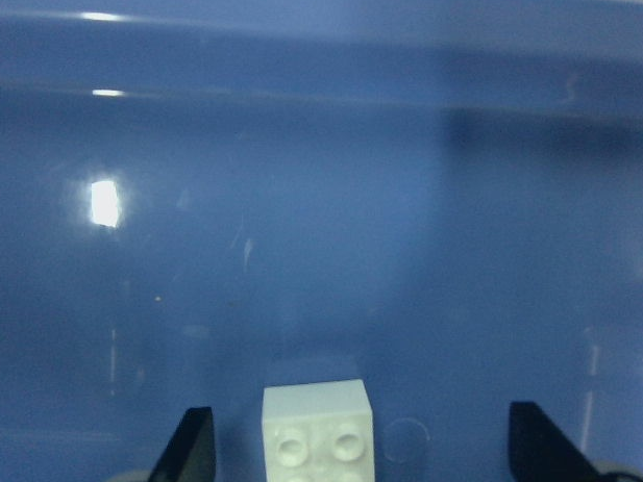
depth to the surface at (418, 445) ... 16.4 centimetres
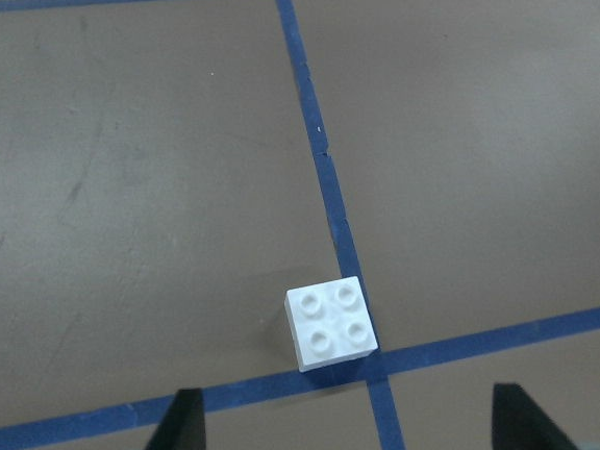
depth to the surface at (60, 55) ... 27.2 centimetres
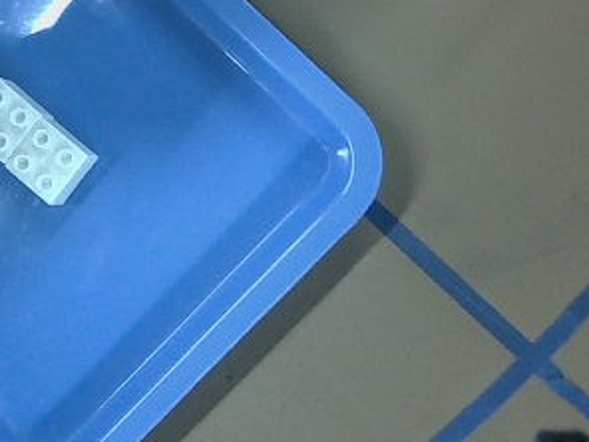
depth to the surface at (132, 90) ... 46.5 centimetres
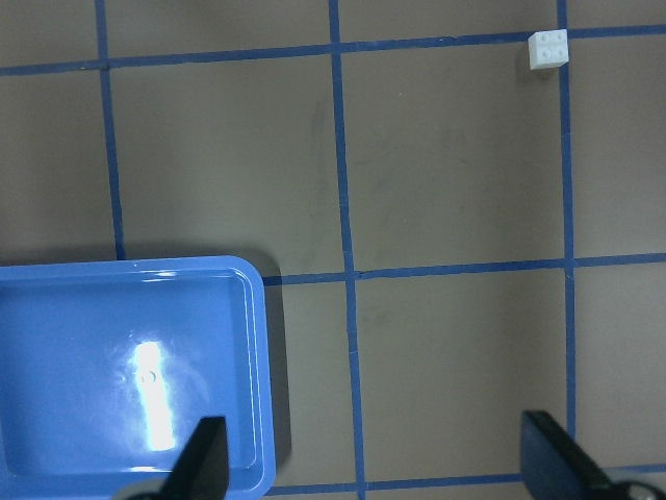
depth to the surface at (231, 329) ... 52.8 centimetres
